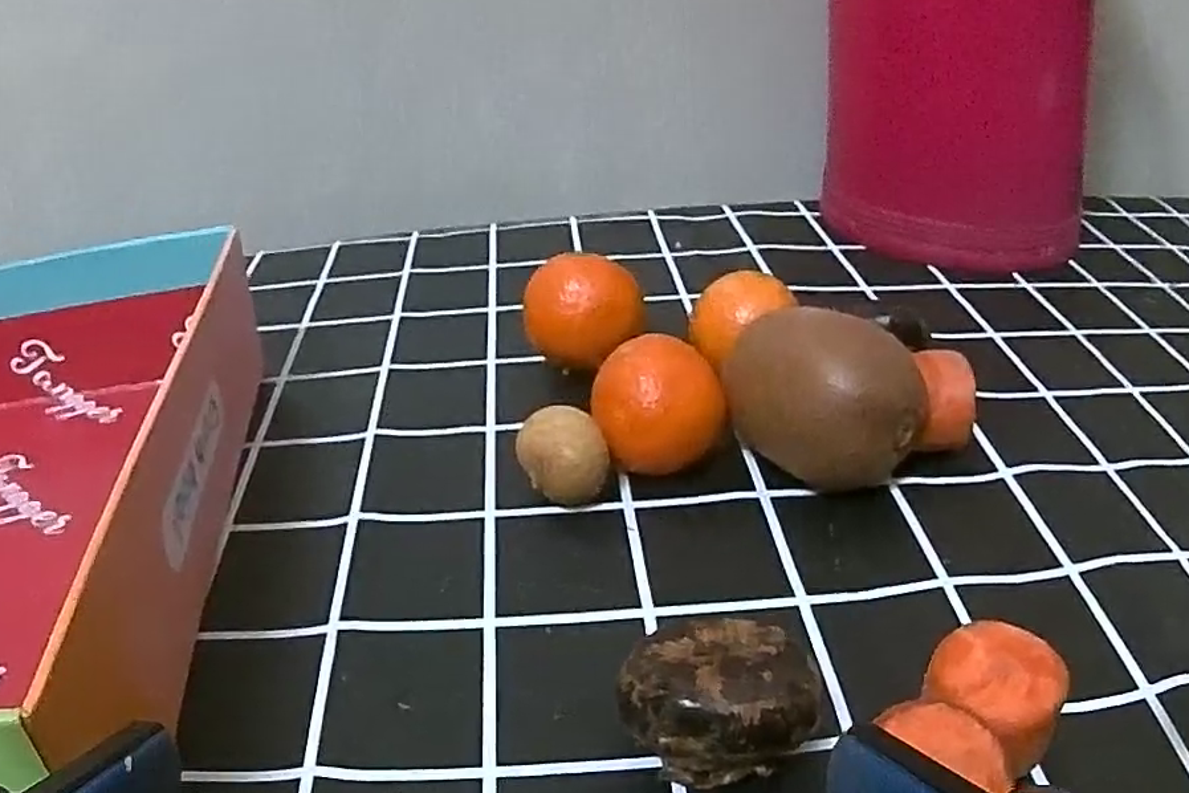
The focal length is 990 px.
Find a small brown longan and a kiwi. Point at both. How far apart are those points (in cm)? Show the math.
Small brown longan: at (565, 455), depth ≈ 27.2 cm
Kiwi: at (827, 398), depth ≈ 25.8 cm
Difference in the image plane ≈ 7.3 cm
Depth difference = 27.2 - 25.8 = 1.4 cm
Straight-line distance = √(difference in the image plane² + depth difference²) = √(7.3² + 1.4²) = 7.4 cm
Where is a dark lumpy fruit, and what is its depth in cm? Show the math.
Position in the image: (715, 700)
Edges: (625, 727), (816, 669)
Apparent size = √((816 - 625)² + (727 - 669)²) = 200 px
Physical size ≈ 3.9 cm
Distance from the camera = focal length × physical size / apparent size = 990 × 3.9 / 200 = 19.3 cm
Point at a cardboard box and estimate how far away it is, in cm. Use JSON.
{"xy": [138, 482], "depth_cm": 20.7}
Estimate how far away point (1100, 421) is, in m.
0.296
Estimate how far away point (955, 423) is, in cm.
27.3
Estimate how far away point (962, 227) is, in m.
0.395
